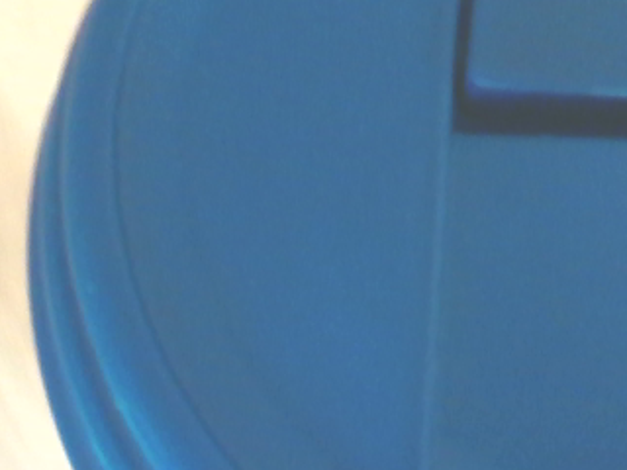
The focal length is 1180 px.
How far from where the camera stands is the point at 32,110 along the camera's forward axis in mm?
356

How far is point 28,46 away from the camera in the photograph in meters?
0.35

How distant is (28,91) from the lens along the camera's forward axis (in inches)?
13.95

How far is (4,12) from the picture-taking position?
34.9cm

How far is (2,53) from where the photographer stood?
351mm

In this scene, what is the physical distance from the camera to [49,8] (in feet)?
1.15

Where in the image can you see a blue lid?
(516, 328)
